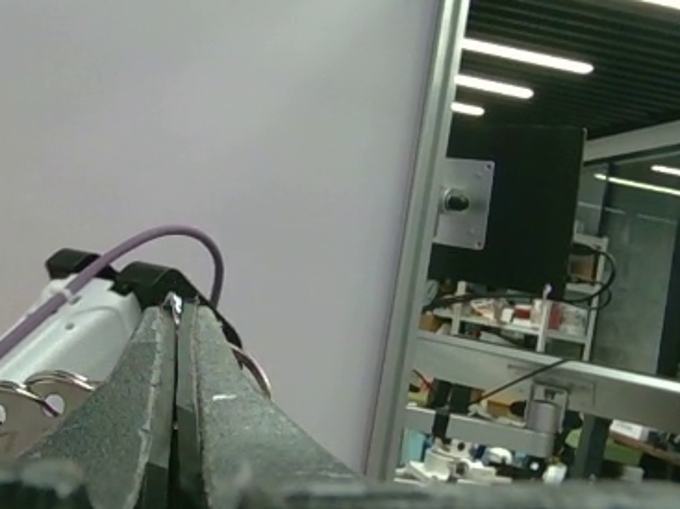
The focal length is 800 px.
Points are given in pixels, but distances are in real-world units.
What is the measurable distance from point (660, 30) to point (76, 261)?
4.248 m

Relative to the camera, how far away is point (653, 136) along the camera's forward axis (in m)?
5.356

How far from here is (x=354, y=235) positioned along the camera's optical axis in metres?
0.919

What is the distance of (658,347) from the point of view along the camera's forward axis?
5094mm

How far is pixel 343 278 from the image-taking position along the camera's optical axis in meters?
0.916

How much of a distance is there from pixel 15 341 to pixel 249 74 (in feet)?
1.707

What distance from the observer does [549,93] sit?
5033 mm

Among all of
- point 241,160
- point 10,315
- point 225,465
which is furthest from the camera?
point 241,160

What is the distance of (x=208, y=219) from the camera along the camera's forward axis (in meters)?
0.874

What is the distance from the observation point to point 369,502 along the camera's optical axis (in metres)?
0.034

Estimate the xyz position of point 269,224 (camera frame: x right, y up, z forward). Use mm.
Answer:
(-82, 33, 893)

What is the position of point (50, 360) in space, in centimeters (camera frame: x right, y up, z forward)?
(-15.8, -5.8, 42.0)

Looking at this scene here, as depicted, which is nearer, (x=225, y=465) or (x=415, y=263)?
(x=225, y=465)

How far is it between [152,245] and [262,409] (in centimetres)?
78.4

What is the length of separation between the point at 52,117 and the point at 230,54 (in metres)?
0.209

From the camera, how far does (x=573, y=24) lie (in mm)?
4285

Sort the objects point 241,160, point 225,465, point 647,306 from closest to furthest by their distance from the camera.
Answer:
point 225,465, point 241,160, point 647,306

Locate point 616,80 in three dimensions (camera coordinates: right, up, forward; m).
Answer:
(1.532, 1.000, 4.883)

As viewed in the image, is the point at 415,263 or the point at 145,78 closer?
the point at 145,78

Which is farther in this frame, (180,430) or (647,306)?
(647,306)

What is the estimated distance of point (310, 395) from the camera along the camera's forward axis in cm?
90.7

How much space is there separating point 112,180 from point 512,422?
575 millimetres

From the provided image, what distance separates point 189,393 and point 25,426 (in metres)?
0.333
